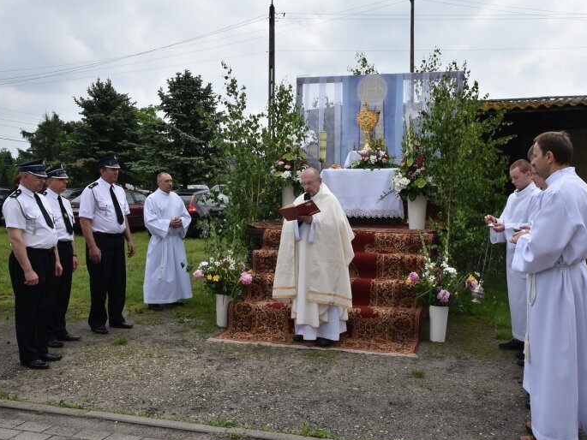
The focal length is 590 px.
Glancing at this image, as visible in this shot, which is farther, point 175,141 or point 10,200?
point 175,141

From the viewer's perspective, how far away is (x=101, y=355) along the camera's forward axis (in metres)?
6.18

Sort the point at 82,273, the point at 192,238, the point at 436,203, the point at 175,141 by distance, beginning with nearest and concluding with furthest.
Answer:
the point at 436,203, the point at 82,273, the point at 192,238, the point at 175,141

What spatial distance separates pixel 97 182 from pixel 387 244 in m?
3.73

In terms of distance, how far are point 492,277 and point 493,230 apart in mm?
4225

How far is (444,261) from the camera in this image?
691 centimetres

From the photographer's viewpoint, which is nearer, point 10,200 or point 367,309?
point 10,200

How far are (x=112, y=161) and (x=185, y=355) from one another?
8.38ft

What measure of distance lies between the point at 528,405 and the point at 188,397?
282 centimetres

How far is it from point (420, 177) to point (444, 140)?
596mm

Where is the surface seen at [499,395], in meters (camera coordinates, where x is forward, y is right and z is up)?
(5.10, 1.78, -1.52)

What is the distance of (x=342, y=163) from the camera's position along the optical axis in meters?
11.4

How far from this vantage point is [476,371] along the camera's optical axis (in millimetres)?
5730

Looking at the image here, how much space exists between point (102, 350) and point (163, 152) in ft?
59.4

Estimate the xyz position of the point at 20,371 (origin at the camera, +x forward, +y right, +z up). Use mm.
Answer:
(5641, -2597, -1450)

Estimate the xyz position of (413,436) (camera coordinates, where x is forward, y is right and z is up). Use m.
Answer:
(4.25, 0.87, -1.56)

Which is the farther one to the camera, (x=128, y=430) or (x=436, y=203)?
(x=436, y=203)

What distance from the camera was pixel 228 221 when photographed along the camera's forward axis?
8226 millimetres

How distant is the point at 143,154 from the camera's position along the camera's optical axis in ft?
79.7

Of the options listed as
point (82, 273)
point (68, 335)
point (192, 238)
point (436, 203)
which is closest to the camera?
point (68, 335)

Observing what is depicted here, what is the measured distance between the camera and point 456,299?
6.64 metres

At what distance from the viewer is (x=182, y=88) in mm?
24092

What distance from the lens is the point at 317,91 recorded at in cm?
1145
